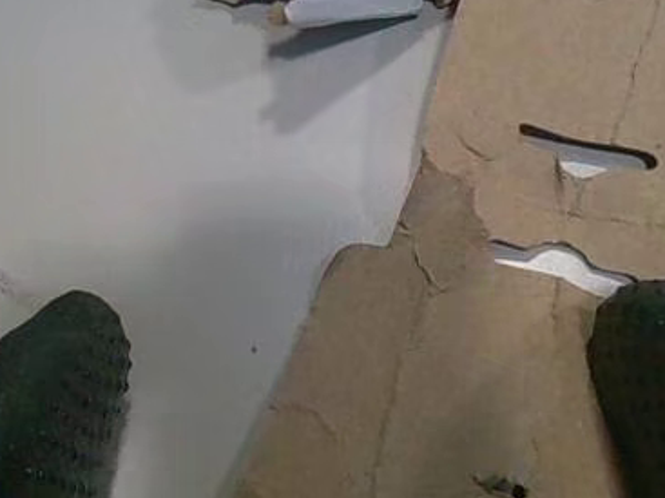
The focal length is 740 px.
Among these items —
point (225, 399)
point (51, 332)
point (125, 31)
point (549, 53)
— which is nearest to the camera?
point (51, 332)

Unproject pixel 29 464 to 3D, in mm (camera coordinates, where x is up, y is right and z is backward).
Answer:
(-20, -28, -66)

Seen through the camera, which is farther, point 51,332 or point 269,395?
point 269,395

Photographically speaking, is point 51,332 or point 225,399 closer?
point 51,332

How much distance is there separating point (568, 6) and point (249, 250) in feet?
0.230

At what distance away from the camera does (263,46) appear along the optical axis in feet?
0.489

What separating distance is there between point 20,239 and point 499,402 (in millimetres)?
83

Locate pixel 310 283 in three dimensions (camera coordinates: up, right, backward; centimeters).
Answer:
(-0.6, -0.4, -11.8)

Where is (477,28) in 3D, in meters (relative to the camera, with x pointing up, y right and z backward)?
(0.038, 0.025, -0.130)

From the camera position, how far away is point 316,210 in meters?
0.126

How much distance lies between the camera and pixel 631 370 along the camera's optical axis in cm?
9.0

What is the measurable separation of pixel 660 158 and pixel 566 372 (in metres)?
0.042

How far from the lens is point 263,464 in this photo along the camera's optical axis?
90 millimetres

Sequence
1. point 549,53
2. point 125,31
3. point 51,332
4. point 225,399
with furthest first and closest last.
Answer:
point 125,31 → point 549,53 → point 225,399 → point 51,332

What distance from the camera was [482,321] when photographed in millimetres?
103

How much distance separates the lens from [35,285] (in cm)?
11.8

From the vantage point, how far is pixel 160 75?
0.483 ft

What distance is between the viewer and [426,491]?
89mm

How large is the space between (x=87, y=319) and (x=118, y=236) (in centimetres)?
3.7

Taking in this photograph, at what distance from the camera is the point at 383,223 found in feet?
0.411

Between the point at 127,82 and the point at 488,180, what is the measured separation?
2.94 inches

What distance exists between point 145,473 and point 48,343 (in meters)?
0.029
